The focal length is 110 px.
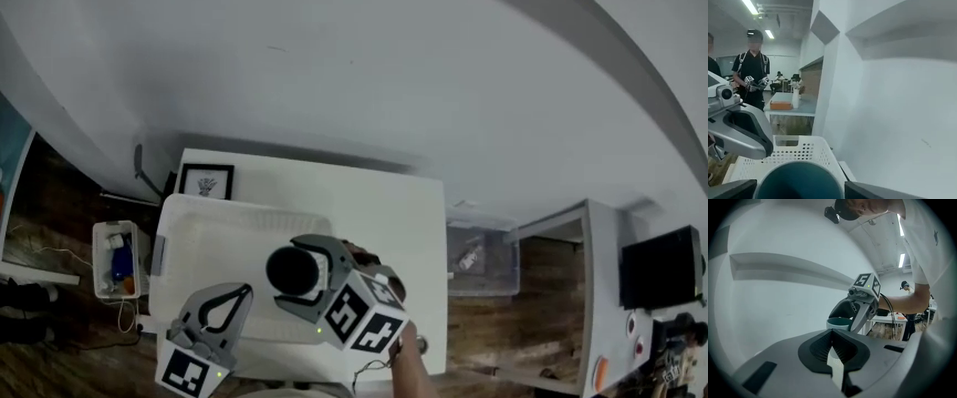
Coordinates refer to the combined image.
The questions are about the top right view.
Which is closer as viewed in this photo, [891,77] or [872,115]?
[891,77]

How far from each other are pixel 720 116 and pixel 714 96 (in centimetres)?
3.0

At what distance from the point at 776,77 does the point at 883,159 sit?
221.49 inches

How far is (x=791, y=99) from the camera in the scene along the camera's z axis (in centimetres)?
151.0

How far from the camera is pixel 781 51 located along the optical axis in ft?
16.15

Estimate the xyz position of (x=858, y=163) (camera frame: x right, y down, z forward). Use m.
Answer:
(0.199, 0.430, 0.695)

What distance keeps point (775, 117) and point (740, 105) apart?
8.937 feet

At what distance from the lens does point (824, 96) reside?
38.25 inches

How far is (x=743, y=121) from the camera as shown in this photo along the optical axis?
0.13m

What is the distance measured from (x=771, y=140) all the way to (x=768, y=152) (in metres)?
0.02

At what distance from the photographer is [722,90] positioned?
0.343ft

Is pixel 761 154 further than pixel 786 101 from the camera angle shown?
No

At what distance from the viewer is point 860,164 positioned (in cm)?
66.9

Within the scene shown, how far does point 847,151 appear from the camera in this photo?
0.85 meters

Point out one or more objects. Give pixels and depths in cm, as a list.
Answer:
- basket (787, 151): 32.5 cm

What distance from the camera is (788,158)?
1.083ft

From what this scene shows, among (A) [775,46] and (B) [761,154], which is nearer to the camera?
(B) [761,154]

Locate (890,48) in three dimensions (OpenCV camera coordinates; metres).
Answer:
(0.305, -0.269, 0.571)
